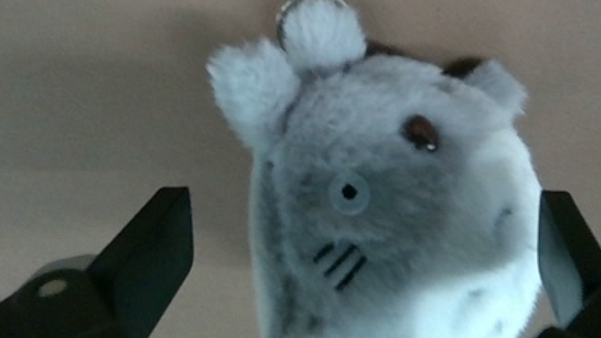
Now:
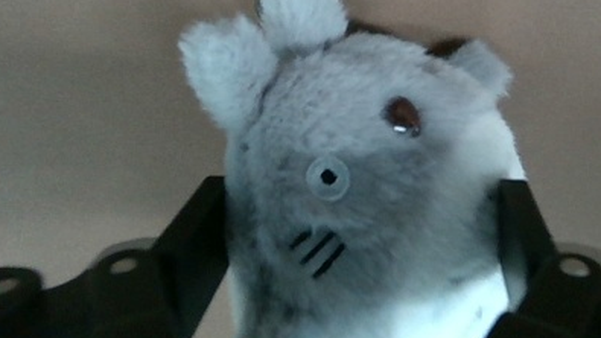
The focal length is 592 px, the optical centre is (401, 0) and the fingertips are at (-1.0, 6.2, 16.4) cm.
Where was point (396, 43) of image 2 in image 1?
[413, 64]
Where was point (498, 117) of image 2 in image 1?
[513, 134]
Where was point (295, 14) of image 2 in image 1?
[316, 38]
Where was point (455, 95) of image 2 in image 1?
[471, 112]
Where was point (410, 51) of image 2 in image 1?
[426, 71]
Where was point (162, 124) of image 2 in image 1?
[189, 140]
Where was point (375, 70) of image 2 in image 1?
[392, 90]
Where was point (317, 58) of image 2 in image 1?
[337, 79]
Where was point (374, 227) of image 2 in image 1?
[393, 239]
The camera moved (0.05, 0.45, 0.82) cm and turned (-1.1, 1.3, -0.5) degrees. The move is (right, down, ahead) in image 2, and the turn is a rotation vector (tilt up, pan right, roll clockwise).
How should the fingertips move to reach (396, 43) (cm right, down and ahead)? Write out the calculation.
In image 1: (413, 64)
Lens distortion: small, but there's too little parallax to triangulate reliably
Depth ≈ 15.8 cm
Right of the camera = (x - centre x) · depth / focal length = (396 - 401) · 15.8 / 592 = -0.1 cm
Down from the camera = (y - centre y) · depth / focal length = (43 - 0) · 15.8 / 592 = 1.1 cm
From the fingertips = (right, down, depth) - fingertips = (-0.1, 1.1, 15.8) - (-1.0, 6.2, 16.4) = (0.9, -5.1, -0.6) cm
If I closed now, would that point be between the fingertips? no
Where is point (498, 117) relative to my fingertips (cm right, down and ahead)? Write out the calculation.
In image 1: (513, 134)
Lens distortion: small
With the camera's turn undone = (513, 134) rotated by (1.1, -1.3, 0.5) degrees = (498, 122)
Disparity in y = 122 - 117 = 5 px, too small to triangulate
Depth ≈ 15.6 cm
Right of the camera = (x - centre x) · depth / focal length = (498 - 401) · 15.6 / 592 = 2.6 cm
Down from the camera = (y - centre y) · depth / focal length = (117 - 0) · 15.6 / 592 = 3.1 cm
From the fingertips = (right, down, depth) - fingertips = (2.6, 3.1, 15.6) - (-1.0, 6.2, 16.4) = (3.6, -3.1, -0.8) cm
If I closed now, would that point be between the fingertips? no
